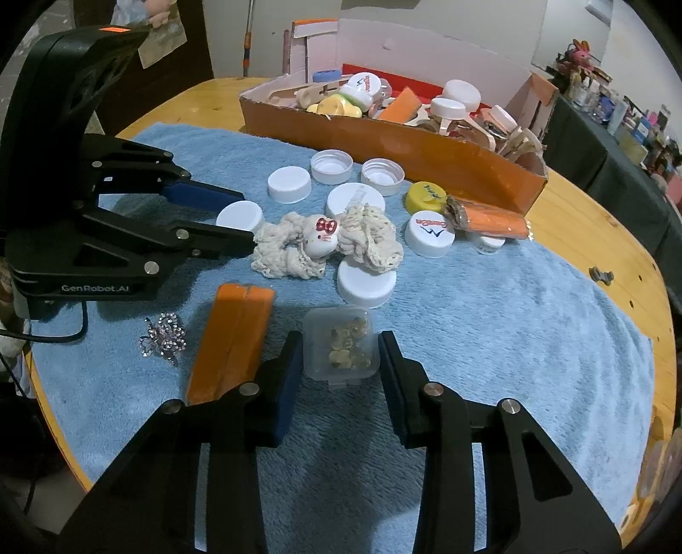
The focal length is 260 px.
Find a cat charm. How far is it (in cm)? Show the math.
Location: (326, 242)
Edge pixels: (320, 214), (320, 258)
Apparent span = 258 - 214 = 44 px
Physical span ≈ 2.2 cm
Depth = focal length · physical span / apparent span = 260 · 2.2 / 44 = 13.0 cm
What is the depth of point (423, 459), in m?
0.095
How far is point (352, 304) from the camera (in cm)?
13.5
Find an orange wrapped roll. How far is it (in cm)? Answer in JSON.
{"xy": [486, 219], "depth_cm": 14.5}
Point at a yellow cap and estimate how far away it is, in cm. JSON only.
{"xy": [424, 197], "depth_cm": 16.8}
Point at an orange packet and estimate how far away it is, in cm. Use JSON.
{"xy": [231, 341], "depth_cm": 11.1}
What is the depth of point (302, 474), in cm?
9.1
